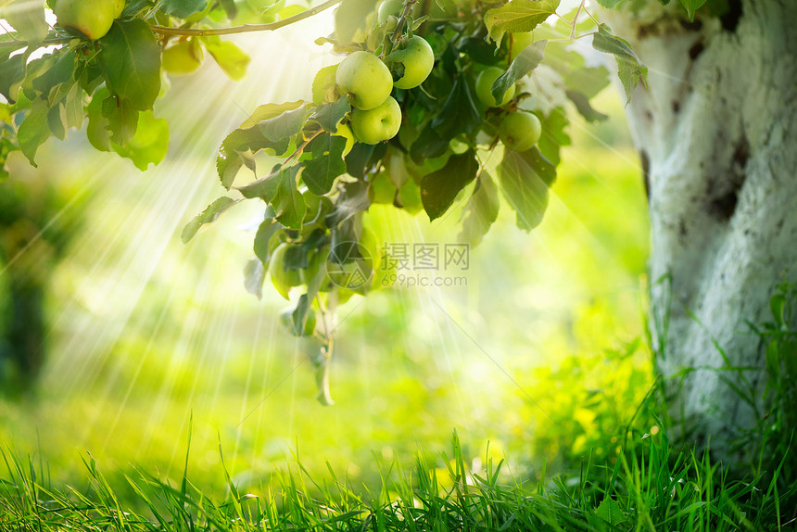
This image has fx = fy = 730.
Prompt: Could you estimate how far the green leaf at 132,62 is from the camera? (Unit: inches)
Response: 32.1in

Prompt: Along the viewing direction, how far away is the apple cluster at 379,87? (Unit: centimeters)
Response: 77.9cm

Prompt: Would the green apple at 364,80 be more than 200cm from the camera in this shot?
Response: No

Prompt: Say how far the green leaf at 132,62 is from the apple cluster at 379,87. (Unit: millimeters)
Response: 279mm

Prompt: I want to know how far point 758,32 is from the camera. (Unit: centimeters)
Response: 112.1cm

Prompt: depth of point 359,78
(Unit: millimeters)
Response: 770mm

